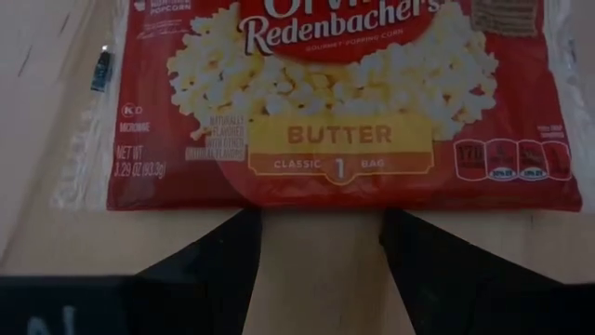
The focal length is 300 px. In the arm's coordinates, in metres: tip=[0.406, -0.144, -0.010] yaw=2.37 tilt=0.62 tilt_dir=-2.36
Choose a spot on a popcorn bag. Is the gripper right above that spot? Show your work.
Popcorn bag: pixel (282, 102)
Spot straight below the gripper: (327, 222)
Offset right in the image: about -0.016 m
Offset up in the image: about 0.039 m
Image right, in the arm's axes = (cos(yaw), sin(yaw)) = (cos(2.37), sin(2.37)) = (-0.717, 0.697)
Image up, in the arm's axes = (-sin(yaw), cos(yaw)) = (-0.697, -0.717)
Move = offset right * image right + offset up * image up = -0.016 * (-0.717, 0.697) + 0.039 * (-0.697, -0.717) = (-0.016, -0.039) m
Target = tip + move = (0.406, -0.144) + (-0.016, -0.039) = (0.390, -0.183) m
Length of the move = sqrt((-0.016)^2 + (-0.039)^2) = 0.042 m
Lined up (within 0.02 m)? 0.042 >= 0.02, so no
